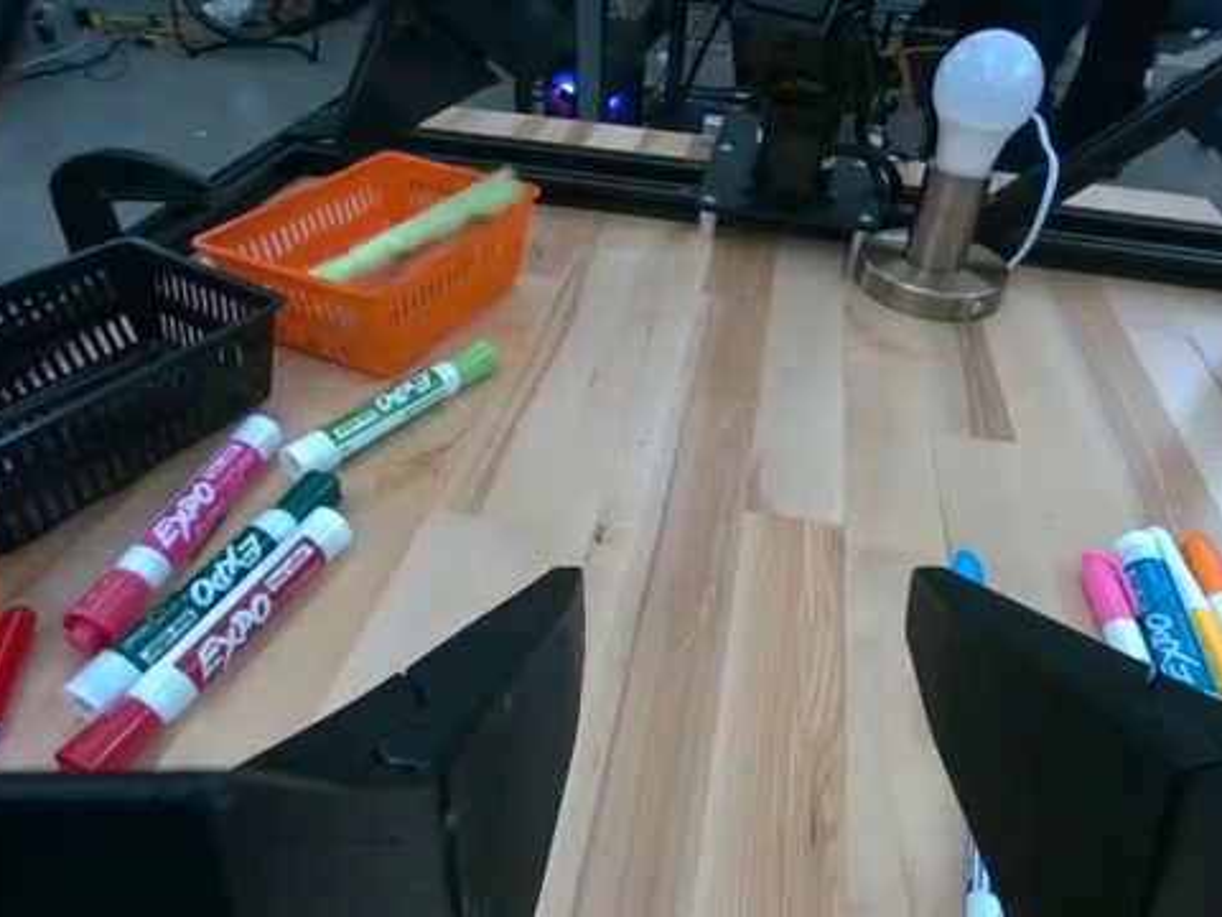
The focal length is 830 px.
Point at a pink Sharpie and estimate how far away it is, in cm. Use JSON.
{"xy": [110, 607], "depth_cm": 28.1}
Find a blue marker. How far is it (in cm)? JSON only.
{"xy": [1164, 620], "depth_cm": 30.9}
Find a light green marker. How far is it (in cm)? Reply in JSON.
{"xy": [344, 436], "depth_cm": 35.9}
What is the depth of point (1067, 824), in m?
0.07
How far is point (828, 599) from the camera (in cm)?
32.6
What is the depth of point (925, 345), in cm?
48.2
